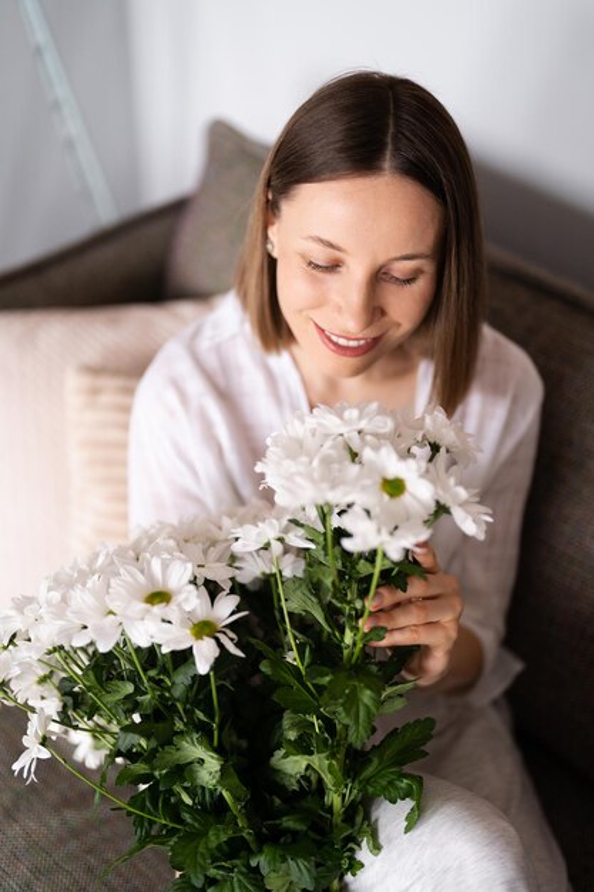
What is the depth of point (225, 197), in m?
1.658
